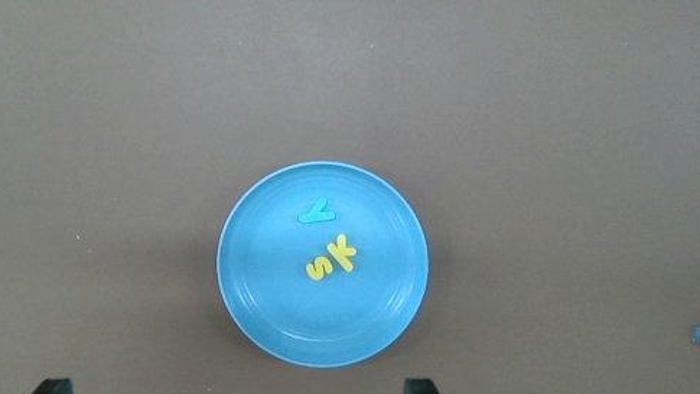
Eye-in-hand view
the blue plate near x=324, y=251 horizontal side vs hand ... right
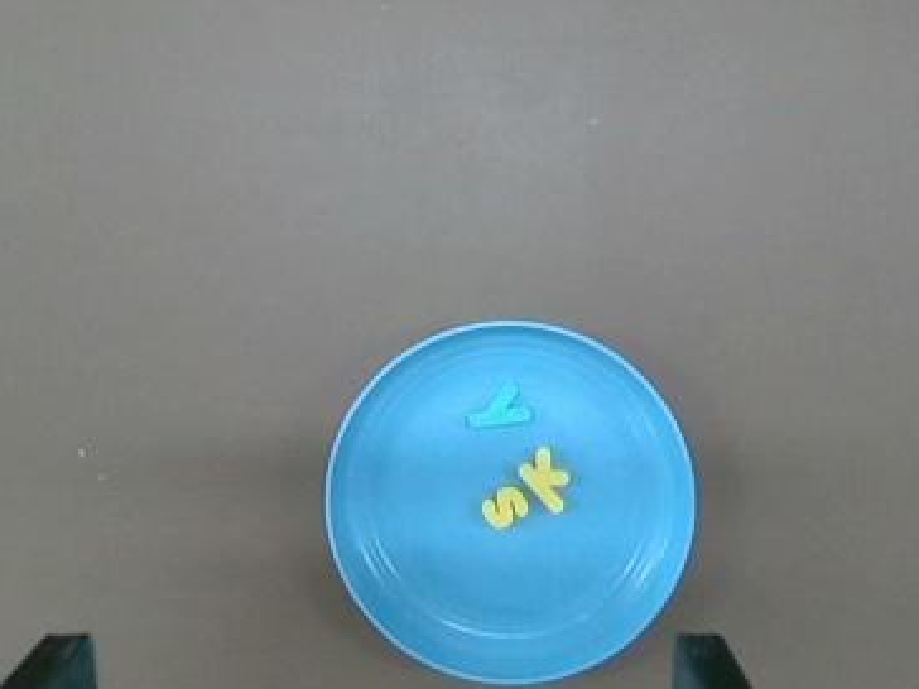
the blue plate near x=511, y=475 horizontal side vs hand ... right
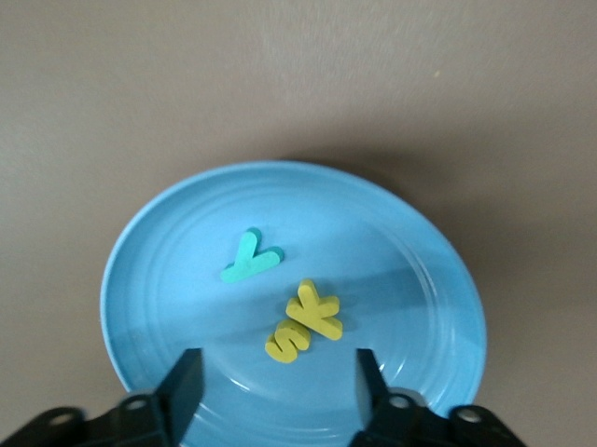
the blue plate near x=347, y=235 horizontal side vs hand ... right
